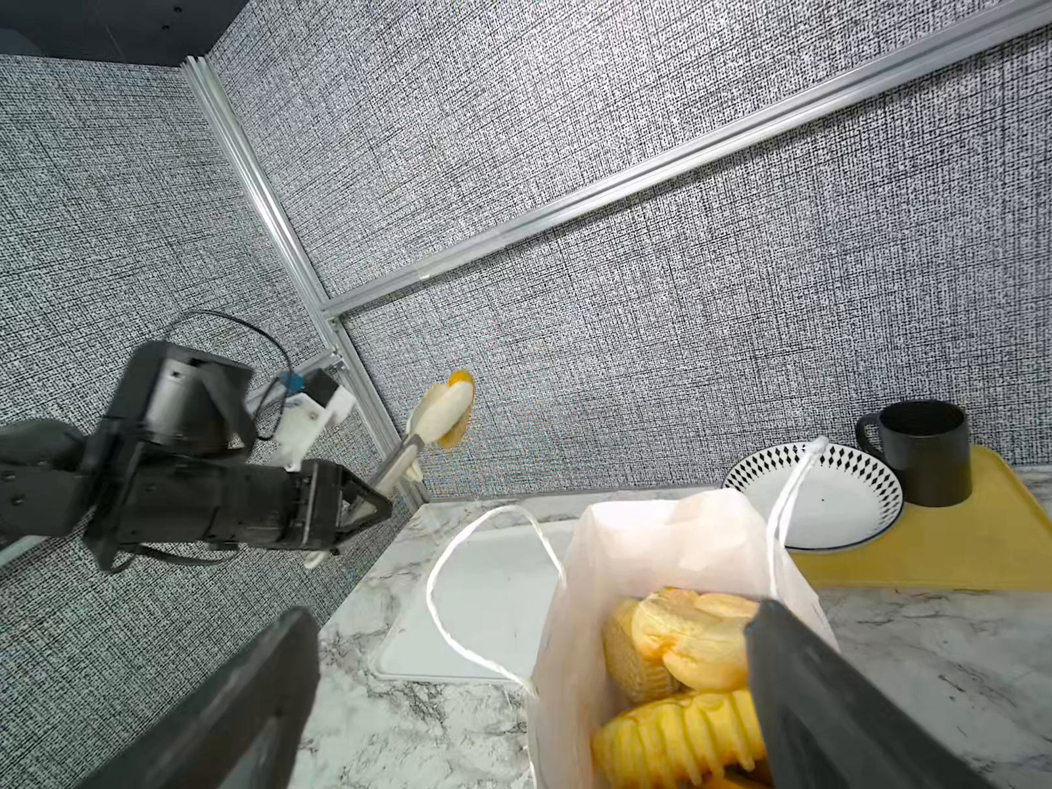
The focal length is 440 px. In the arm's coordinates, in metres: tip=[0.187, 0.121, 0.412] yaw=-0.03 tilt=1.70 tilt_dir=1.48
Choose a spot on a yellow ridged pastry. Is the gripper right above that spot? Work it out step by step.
Yellow ridged pastry: at (674, 741)
Spot straight below the gripper: below the picture
Error right in the picture: about 0.004 m
Error up in the picture: about 0.113 m
Picture right, in the arm's axes = (cos(yaw), sin(yaw)) = (cos(-0.03), sin(-0.03)) = (1.000, -0.030)
Picture up, in the arm's axes = (-sin(yaw), cos(yaw)) = (0.030, 1.000)
Move = error right * picture right + error up * picture up = 0.004 * (1.000, -0.030) + 0.113 * (0.030, 1.000) = (0.007, 0.113) m
Goal = tip + move = (0.187, 0.121) + (0.007, 0.113) = (0.194, 0.234) m
Distance to move = sqrt(0.007^2 + 0.113^2) = 0.113 m
Lined up (within 0.02 m)? 0.113 >= 0.02, so no
